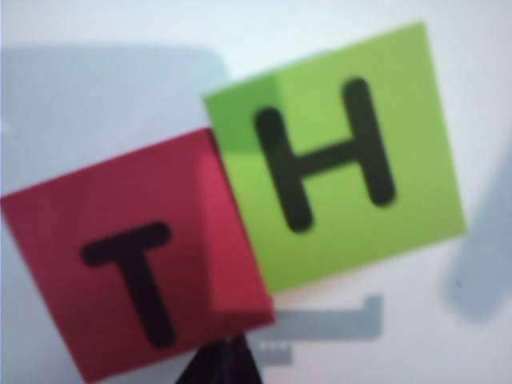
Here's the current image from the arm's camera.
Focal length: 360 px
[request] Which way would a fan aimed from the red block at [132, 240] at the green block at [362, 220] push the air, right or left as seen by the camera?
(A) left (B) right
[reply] B
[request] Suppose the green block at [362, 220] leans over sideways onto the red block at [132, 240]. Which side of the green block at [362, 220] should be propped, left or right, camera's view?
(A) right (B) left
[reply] B
